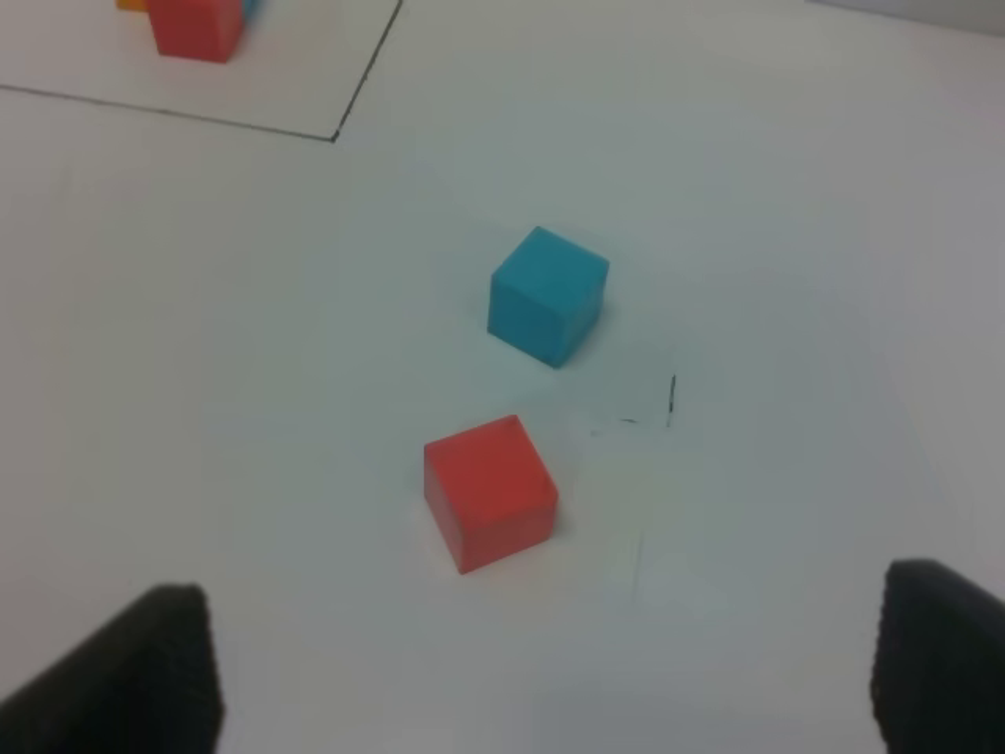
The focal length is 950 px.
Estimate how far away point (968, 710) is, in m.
0.098
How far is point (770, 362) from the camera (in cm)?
45.2
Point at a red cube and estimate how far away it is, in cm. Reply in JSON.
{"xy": [490, 492], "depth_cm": 35.3}
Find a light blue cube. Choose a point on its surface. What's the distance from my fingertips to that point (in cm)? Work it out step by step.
Where the fingertips would meet: pixel (525, 616), depth ≈ 12.0 cm
Light blue cube: pixel (548, 292), depth ≈ 41.4 cm
Ahead = object depth - fingertip depth = 41.4 - 12.0 = 29.4 cm
Right of the fingertips ≈ 1.6 cm
Down from the fingertips ≈ -6.7 cm
Total distance = sqrt(ahead^2 + right^2 + down^2) = sqrt(29.4^2 + 1.6^2 + (-6.7)^2) = 30.2 cm
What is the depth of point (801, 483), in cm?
41.1
